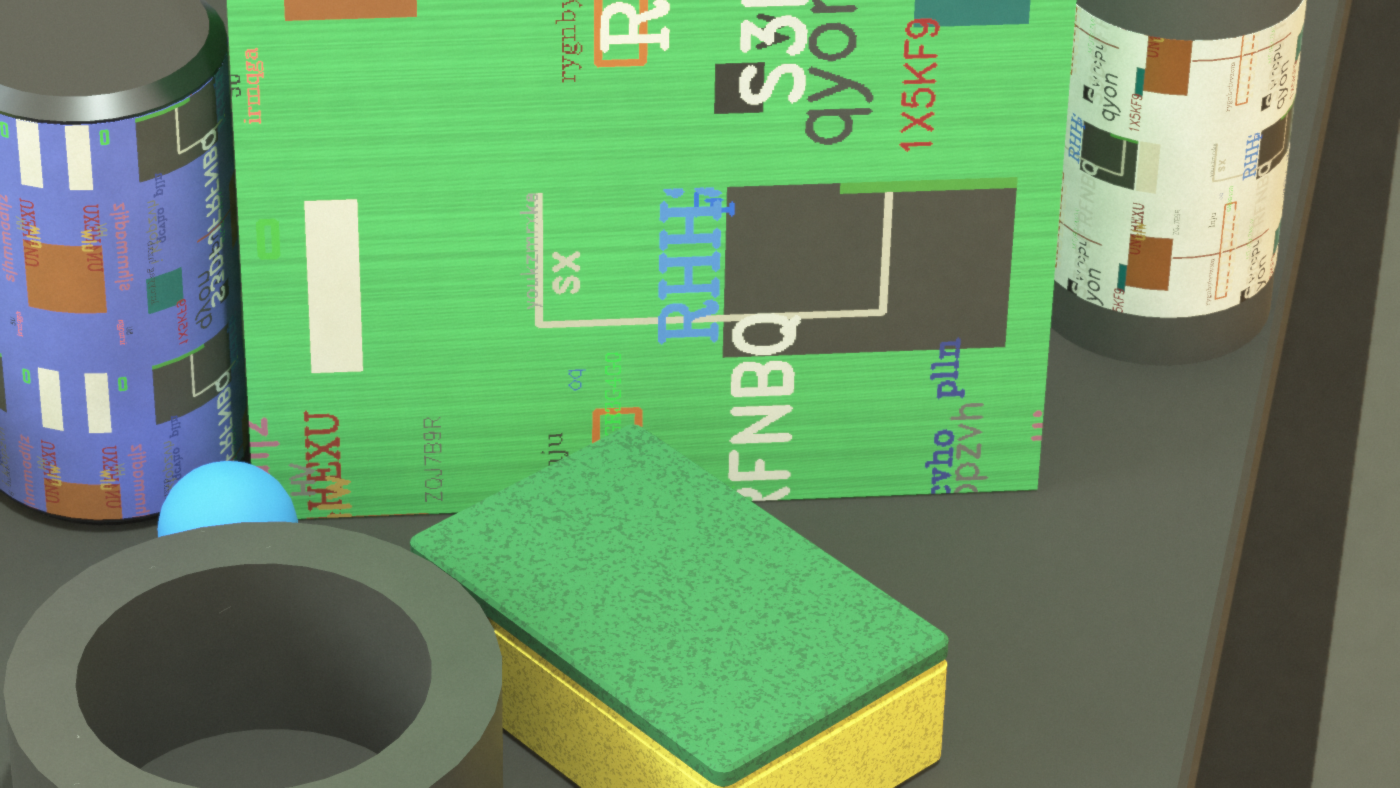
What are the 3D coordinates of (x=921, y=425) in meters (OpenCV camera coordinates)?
(0.054, 0.008, 1.062)

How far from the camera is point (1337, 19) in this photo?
1261mm

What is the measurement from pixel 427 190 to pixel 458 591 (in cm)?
10.1

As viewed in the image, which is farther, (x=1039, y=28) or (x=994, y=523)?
(x=994, y=523)

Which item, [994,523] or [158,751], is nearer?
[158,751]

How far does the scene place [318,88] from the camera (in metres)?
0.990

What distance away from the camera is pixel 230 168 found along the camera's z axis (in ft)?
3.375

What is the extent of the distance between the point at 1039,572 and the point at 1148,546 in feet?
0.095

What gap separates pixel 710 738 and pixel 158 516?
181 millimetres

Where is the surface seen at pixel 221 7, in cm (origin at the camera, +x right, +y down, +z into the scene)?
(-13.7, -11.0, 125.4)

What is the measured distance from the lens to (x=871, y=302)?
1039 millimetres

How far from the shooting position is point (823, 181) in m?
1.017

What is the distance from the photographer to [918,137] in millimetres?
1012

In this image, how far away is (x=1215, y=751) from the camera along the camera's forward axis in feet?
6.629

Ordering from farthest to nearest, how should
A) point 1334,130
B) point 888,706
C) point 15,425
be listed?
point 1334,130 → point 15,425 → point 888,706

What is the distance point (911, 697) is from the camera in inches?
38.29

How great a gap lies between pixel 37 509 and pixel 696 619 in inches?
7.03

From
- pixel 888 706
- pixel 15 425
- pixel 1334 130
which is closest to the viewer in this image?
pixel 888 706

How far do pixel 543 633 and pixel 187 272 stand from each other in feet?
0.420

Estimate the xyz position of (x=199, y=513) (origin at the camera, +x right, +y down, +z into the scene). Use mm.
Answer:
(-116, 28, 1017)

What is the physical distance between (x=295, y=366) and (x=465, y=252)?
5.1 centimetres

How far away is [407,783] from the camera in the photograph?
91.3cm
